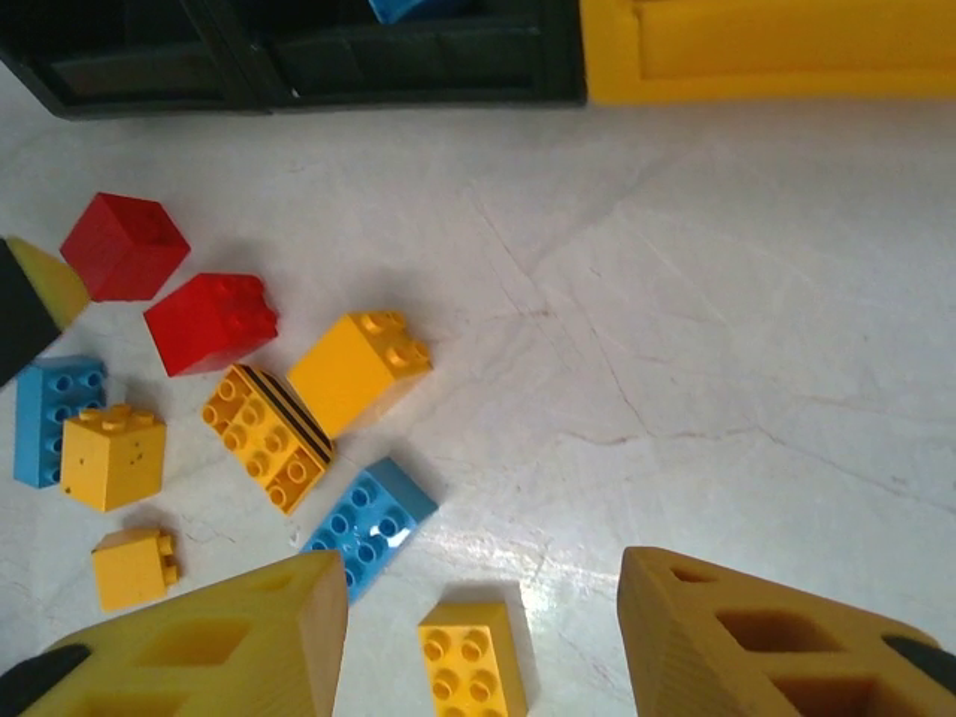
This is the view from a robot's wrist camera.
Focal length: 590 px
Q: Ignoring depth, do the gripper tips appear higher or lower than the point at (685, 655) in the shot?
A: Higher
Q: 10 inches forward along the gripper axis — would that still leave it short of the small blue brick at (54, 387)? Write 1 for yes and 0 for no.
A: 0
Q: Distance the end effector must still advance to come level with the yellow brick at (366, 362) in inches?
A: Around 4.8 inches
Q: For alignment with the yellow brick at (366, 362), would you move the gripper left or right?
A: Left
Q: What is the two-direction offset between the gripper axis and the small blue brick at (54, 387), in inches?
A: Left: 8.2 inches / down: 2.6 inches
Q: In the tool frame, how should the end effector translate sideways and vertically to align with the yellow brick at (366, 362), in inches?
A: Left: 1.6 inches / down: 0.9 inches
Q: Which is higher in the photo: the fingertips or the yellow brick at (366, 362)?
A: The yellow brick at (366, 362)
